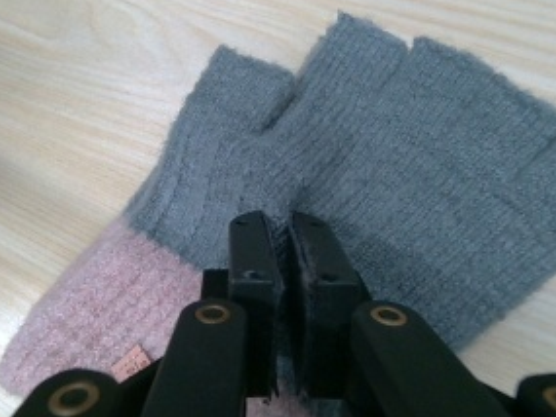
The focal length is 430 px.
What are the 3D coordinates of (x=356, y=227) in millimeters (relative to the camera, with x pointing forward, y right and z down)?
(105, 18, 5)

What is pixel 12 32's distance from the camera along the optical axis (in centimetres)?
18.9

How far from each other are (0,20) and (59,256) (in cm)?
12.4

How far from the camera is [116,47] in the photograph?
183mm

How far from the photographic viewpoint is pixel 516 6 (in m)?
0.175

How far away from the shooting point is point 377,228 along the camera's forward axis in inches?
4.11

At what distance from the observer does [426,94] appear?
0.113 metres

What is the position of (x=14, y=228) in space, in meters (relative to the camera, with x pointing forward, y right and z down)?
(0.163, -0.108, 0.008)

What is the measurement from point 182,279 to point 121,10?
147 mm

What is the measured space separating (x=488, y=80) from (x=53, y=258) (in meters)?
0.158

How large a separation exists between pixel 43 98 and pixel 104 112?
3.1cm

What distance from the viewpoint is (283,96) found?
11.3 cm

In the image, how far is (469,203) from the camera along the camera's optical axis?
0.104 meters

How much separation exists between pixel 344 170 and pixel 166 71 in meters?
0.107

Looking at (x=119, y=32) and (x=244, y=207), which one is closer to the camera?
(x=244, y=207)

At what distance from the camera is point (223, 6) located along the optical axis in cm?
18.4

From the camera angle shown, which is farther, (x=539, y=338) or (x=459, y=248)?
(x=539, y=338)

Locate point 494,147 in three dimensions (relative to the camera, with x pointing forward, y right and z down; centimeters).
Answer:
(10.8, 5.2, -1.5)

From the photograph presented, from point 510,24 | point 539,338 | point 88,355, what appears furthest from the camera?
point 510,24

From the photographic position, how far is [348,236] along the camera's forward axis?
0.104 meters

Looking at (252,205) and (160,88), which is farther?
(160,88)

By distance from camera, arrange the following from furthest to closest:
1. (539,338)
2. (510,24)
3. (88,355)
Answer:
(510,24) → (539,338) → (88,355)

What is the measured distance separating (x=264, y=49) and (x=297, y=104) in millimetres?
76
